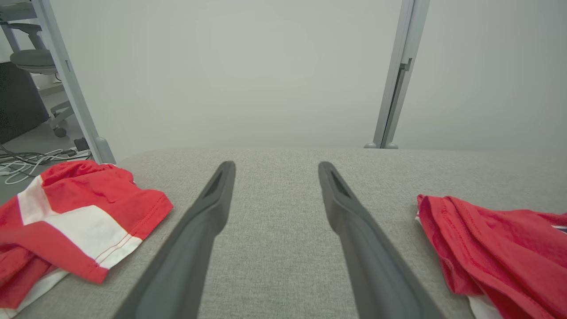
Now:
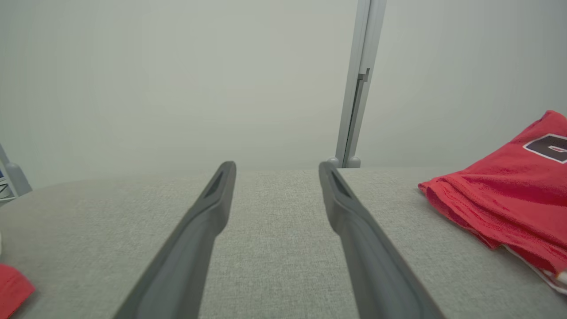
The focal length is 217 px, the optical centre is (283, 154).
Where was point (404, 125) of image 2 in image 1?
[444, 114]
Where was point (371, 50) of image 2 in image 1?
[414, 41]
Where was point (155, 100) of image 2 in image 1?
[218, 87]
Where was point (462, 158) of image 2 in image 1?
[504, 149]
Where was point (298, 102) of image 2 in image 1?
[341, 90]
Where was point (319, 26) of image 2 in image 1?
[365, 20]
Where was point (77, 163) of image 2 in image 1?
[153, 139]
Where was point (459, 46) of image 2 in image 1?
[505, 36]
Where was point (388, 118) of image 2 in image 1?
[428, 106]
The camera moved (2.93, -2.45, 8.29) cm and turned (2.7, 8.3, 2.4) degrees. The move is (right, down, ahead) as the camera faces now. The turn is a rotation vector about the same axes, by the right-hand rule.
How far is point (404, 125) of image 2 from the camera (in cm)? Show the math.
Same point in image 1: (444, 114)
Lens distortion: small
Corrected for the turn = (444, 114) rotated by (-2.7, -8.3, -2.4) degrees = (397, 122)
Disparity in x = 397 - 404 = -7 px, too small to triangulate
Depth: about 64.2 cm
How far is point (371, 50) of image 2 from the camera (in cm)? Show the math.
Same point in image 1: (414, 41)
Lens distortion: small
Corrected for the turn = (414, 41) rotated by (-2.7, -8.3, -2.4) degrees = (368, 57)
Disparity in y = 57 - 50 = 7 px, too small to triangulate
Depth: about 54.6 cm
